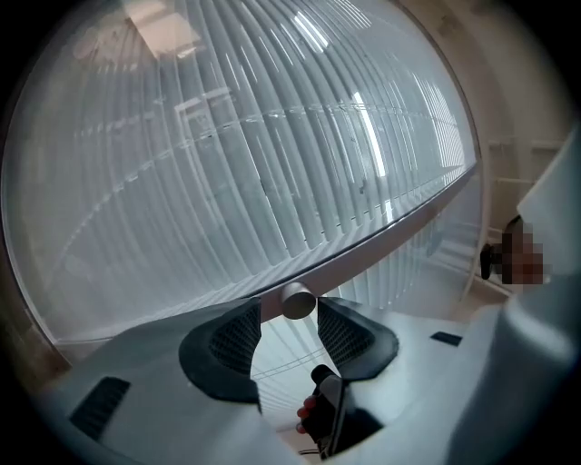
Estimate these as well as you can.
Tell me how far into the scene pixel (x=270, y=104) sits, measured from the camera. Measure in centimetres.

13.2 centimeters.

